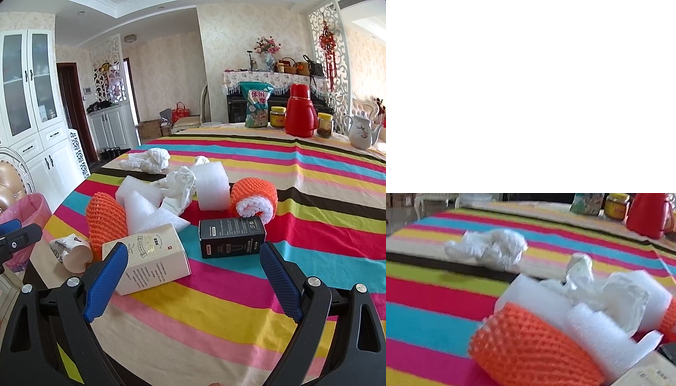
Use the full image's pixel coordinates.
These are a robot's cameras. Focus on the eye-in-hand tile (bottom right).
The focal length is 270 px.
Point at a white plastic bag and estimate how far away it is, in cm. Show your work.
Location: (489, 247)
Edge pixels: (457, 239), (522, 253)
Apparent size = √((522 − 457)² + (253 − 239)²) = 66 px
Real size ≈ 11.0 cm
Distance = focal length × real size / apparent size = 270 × 11.0 / 66 = 45.0 cm
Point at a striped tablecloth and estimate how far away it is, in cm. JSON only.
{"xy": [414, 308], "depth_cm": 33.7}
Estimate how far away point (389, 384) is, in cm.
23.3
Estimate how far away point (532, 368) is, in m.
0.215
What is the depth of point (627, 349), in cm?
23.2
